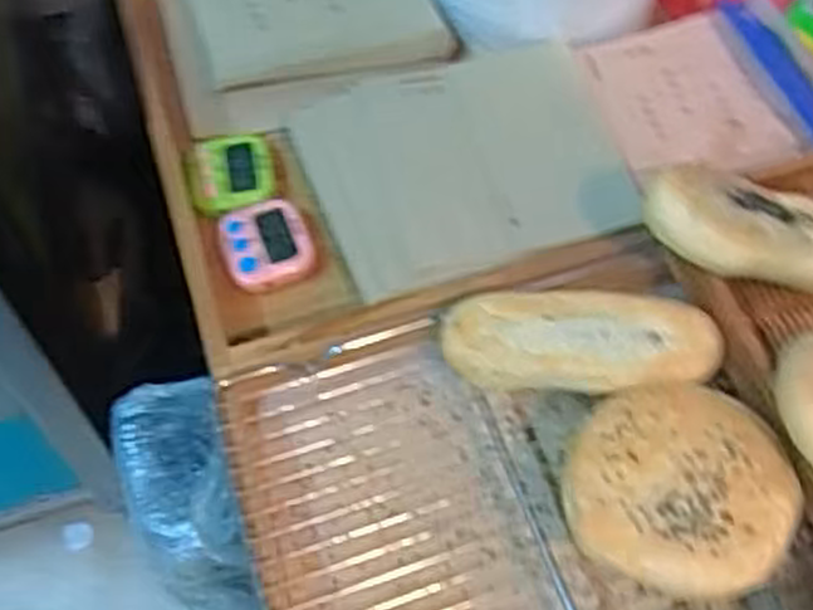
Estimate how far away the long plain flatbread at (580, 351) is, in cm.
56.7
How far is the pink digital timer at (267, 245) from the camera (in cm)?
68.4
